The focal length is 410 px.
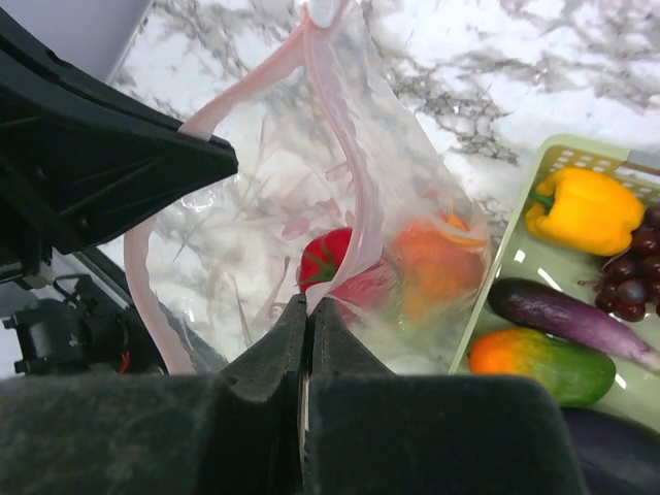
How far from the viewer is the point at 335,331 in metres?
0.103

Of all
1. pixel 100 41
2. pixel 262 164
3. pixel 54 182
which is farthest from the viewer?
pixel 100 41

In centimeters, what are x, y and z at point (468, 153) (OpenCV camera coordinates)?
(14.7, -10.6, 43.8)

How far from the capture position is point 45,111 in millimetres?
132

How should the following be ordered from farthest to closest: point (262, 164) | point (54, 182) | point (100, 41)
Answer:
point (100, 41) > point (262, 164) > point (54, 182)

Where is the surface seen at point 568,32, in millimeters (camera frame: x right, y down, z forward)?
(245, -227, 416)

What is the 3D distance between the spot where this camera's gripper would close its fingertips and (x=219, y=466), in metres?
0.110

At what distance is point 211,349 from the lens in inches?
20.36

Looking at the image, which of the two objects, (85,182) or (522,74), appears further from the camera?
(522,74)

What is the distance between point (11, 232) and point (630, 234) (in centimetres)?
43.1

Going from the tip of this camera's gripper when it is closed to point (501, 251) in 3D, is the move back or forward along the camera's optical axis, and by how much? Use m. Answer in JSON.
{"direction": "forward", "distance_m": 0.193}

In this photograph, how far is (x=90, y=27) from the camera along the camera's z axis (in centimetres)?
58.1

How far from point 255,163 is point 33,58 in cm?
37.8

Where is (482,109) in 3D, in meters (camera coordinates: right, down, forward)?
(0.162, -0.153, 0.437)

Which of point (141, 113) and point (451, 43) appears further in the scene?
point (451, 43)

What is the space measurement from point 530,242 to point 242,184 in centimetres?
34.4

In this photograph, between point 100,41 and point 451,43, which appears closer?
point 451,43

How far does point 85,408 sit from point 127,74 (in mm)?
683

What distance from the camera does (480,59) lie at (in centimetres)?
44.1

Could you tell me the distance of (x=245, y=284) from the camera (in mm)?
509

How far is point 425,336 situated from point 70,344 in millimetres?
393

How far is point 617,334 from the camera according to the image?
354 mm

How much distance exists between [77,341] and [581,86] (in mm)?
614

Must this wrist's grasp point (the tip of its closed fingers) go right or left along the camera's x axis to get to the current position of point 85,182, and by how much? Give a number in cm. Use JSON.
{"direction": "left", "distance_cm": 9.7}

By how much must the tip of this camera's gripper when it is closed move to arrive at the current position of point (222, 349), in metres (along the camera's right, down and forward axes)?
(-0.135, 0.106, 0.364)

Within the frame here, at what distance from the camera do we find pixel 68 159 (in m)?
0.155

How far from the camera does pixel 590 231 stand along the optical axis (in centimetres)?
34.1
